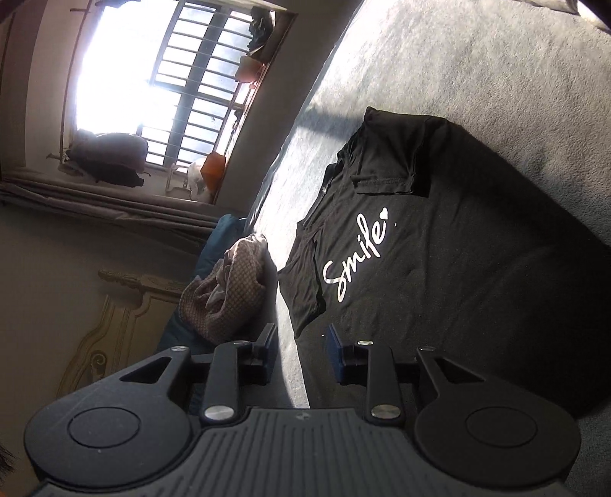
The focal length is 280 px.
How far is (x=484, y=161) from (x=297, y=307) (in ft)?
1.40

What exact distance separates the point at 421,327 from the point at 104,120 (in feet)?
9.28

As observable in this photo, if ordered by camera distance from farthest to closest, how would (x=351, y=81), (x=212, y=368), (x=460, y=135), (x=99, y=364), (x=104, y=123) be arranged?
(x=104, y=123) > (x=99, y=364) > (x=351, y=81) > (x=460, y=135) > (x=212, y=368)

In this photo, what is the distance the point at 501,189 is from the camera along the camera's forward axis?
0.727 ft

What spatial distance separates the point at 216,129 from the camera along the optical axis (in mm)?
2211

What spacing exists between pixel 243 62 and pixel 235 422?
215.8 cm

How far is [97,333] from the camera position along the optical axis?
4.031 ft

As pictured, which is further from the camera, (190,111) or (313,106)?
(190,111)

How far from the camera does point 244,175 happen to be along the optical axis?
6.013 feet

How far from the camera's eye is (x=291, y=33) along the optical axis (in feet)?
3.95

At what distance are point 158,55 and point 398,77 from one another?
2.25 meters

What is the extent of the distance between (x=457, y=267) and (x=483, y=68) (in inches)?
10.29

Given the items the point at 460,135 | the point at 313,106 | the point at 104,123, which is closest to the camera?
the point at 460,135

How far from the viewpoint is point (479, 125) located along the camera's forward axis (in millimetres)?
256

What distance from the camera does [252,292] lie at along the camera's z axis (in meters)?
0.81

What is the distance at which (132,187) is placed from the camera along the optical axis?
1866 mm

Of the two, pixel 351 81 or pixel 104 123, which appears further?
pixel 104 123

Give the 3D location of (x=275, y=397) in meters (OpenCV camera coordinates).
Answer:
(-0.063, 0.309, 0.602)

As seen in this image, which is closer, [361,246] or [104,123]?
[361,246]

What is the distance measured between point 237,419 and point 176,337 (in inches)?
43.34

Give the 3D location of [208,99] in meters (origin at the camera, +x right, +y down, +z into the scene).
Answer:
(-0.790, -1.355, 2.012)

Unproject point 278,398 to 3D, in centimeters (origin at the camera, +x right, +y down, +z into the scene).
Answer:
(-5.6, 30.5, 59.0)

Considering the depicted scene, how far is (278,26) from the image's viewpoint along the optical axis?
1241 mm
